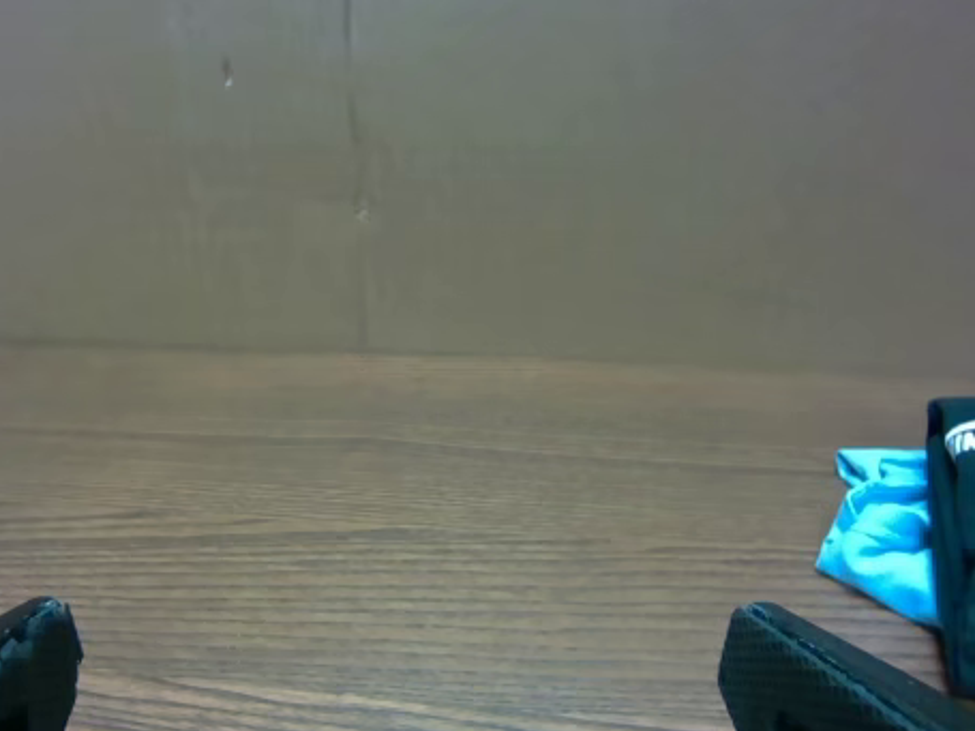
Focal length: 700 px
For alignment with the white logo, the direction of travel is right.
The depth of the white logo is 14in.
